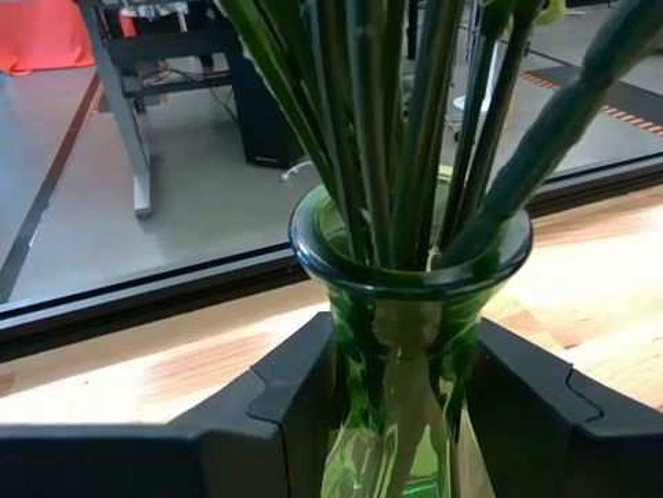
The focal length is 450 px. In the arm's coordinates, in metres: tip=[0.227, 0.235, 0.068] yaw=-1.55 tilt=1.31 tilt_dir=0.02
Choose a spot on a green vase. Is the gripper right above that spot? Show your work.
Green vase: at (404, 451)
Spot straight below the gripper: (388, 496)
Offset right in the image ≈ -0.001 m
Offset up in the image ≈ -0.030 m, ignoring height (the point only appears above the landing spot because of the viewpoint)
Image right, in the arm's axes = (cos(yaw), sin(yaw)) = (cos(-1.55), sin(-1.55)) = (0.021, -1.000)
Image up, in the arm's axes = (-sin(yaw), cos(yaw)) = (1.000, 0.021)
Move = offset right × image right + offset up × image up = -0.001 × (0.021, -1.000) + (-0.030) × (1.000, 0.021) = (-0.030, 0.000) m
Target = tip + move = (0.227, 0.235) + (-0.030, 0.000) = (0.197, 0.235) m
Distance to move = √((-0.030)² + 0.000²) = 0.030 m
Lined up (within 0.02 m)? 0.030 ≥ 0.02, so no
